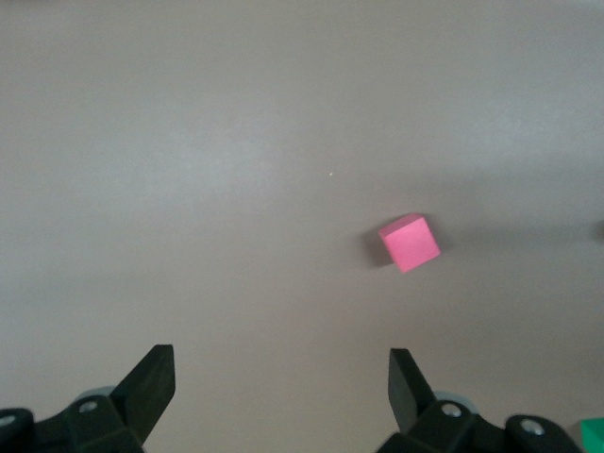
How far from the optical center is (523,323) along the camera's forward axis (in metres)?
0.578

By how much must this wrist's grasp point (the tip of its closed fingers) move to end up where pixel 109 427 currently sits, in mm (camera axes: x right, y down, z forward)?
(-40, -12, -71)

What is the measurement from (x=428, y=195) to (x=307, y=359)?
0.329 m

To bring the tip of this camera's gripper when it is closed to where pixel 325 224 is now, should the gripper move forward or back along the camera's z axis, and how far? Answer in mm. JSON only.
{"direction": "forward", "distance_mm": 408}

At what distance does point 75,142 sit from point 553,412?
891mm

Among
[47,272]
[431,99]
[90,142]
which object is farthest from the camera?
[47,272]

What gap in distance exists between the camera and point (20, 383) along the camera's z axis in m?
0.649

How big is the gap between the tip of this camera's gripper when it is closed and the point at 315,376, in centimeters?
48.5

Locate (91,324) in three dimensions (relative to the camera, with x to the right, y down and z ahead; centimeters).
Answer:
(-36.7, 16.1, 62.3)

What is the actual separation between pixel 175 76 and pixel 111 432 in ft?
1.846

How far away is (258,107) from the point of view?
550mm

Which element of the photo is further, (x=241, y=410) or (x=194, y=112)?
(x=241, y=410)

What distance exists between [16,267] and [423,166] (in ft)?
2.261

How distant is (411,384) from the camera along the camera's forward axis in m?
0.120

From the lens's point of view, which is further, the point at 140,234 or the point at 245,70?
the point at 140,234

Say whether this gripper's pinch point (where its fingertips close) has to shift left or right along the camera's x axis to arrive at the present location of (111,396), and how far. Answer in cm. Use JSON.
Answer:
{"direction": "left", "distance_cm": 5.1}

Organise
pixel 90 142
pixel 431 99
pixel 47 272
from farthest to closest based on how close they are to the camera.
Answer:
pixel 47 272 > pixel 90 142 > pixel 431 99

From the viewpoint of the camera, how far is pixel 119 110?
1.850 ft

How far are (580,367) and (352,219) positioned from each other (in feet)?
1.444

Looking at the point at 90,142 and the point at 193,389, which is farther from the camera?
the point at 193,389

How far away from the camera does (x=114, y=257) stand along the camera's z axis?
60.2 centimetres

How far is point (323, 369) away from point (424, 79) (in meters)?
0.481

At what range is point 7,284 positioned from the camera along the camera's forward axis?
24.44 inches

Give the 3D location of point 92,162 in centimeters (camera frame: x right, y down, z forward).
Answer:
(-33.8, -10.8, 57.9)

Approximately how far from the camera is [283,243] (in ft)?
1.906

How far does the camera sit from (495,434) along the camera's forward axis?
0.101 metres

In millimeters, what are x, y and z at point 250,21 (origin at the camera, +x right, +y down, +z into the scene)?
(-80, -307, 532)
